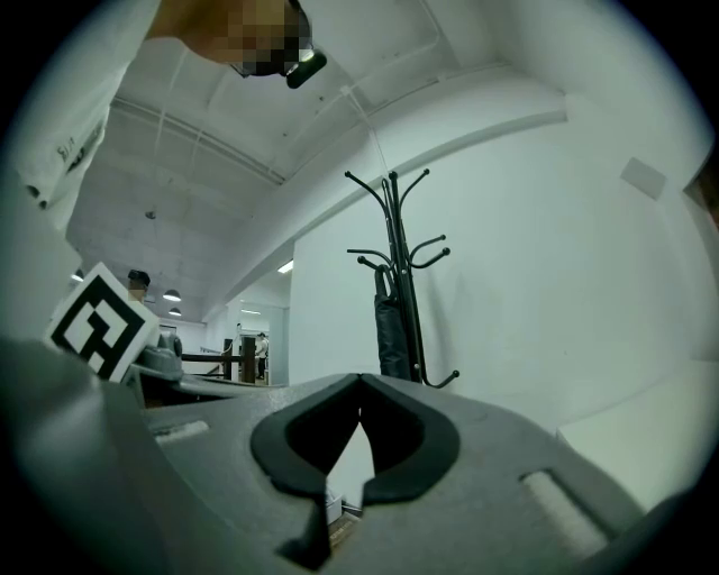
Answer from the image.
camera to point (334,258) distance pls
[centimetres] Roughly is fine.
121 cm

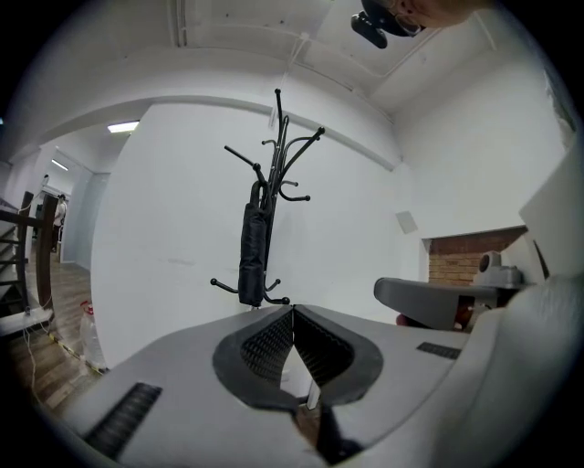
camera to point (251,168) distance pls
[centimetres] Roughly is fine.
79 cm

